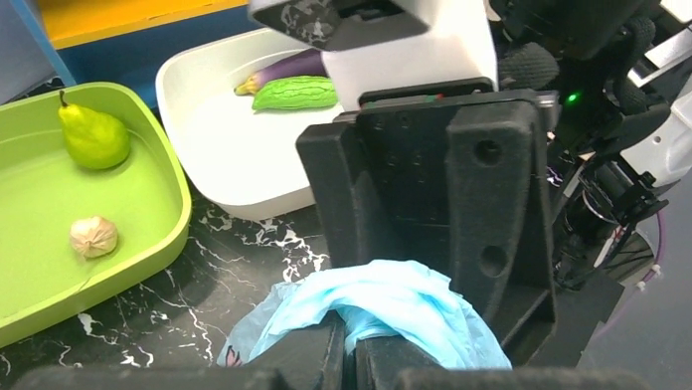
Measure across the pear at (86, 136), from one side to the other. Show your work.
Physical size ~ 6.8 cm
Opposite edges: (75, 160), (99, 112)
Apparent size = sqrt((99 - 75)**2 + (160 - 112)**2) = 54 px
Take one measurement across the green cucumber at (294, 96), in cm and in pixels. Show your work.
Physical size ~ 4.5 cm
Opposite edges: (293, 76), (295, 108)
Apparent size = sqrt((295 - 293)**2 + (108 - 76)**2) = 32 px
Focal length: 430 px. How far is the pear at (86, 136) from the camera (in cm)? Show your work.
Distance = focal length * physical size / apparent size = 430 * 6.8 / 54 = 54.1 cm
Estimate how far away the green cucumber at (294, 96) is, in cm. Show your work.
Distance = focal length * physical size / apparent size = 430 * 4.5 / 32 = 60.5 cm
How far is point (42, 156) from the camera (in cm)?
56.1
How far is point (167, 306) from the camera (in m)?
0.492
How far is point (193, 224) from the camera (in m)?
0.546
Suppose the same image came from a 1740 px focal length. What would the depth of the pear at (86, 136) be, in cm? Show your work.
Distance = focal length * physical size / apparent size = 1740 * 6.8 / 54 = 219.1 cm
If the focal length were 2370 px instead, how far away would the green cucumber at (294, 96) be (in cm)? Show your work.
Distance = focal length * physical size / apparent size = 2370 * 4.5 / 32 = 333.3 cm
